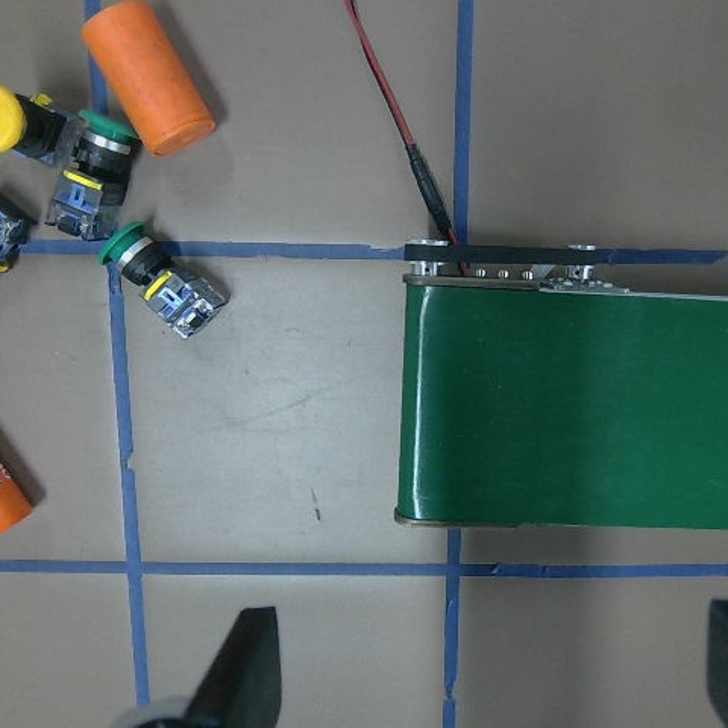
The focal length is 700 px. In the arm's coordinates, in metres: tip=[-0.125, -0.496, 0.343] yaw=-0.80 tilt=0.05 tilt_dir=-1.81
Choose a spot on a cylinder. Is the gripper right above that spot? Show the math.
Cylinder: pixel (128, 41)
Going straight down, the gripper lands at: (443, 388)
Offset right in the picture ≈ -0.184 m
Offset up in the picture ≈ 0.211 m
Picture right, in the arm's axes = (cos(yaw), sin(yaw)) = (cos(-0.80), sin(-0.80)) = (0.697, -0.717)
Picture up, in the arm's axes = (-sin(yaw), cos(yaw)) = (0.717, 0.697)
Move = offset right · picture right + offset up · picture up = -0.184 · (0.697, -0.717) + 0.211 · (0.717, 0.697) = (0.023, 0.279) m
New position = tip + move = (-0.125, -0.496) + (0.023, 0.279) = (-0.102, -0.217) m
Length of the move = √(0.023² + 0.279²) = 0.280 m
Lined up (within 0.02 m)? 0.280 ≥ 0.02, so no
